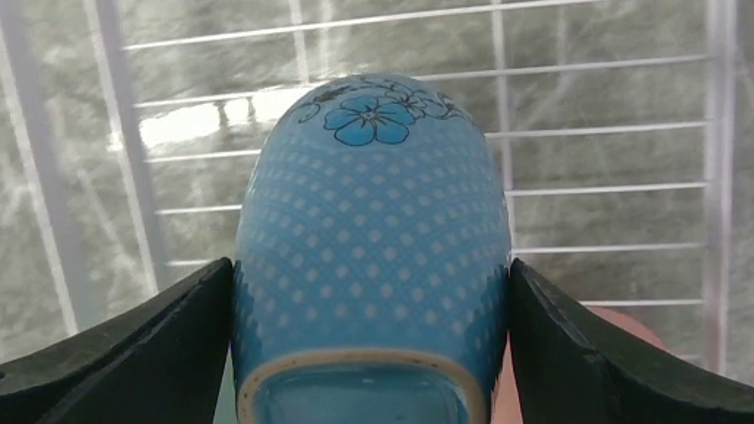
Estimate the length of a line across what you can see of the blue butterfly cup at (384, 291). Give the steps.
Physical span ≈ 6.0 cm
Endpoints: (236, 285), (504, 296)
Span in the image = √((504 - 236)² + (296 - 285)²) = 268 px
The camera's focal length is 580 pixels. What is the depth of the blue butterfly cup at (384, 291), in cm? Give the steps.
Depth = focal length × physical span / span in the image = 580 × 6.0 / 268 = 13.0 cm
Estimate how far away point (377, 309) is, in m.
0.112
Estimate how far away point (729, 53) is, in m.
0.263
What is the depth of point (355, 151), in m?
0.138
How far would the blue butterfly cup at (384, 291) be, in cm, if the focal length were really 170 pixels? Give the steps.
Depth = focal length × physical span / span in the image = 170 × 6.0 / 268 = 3.8 cm
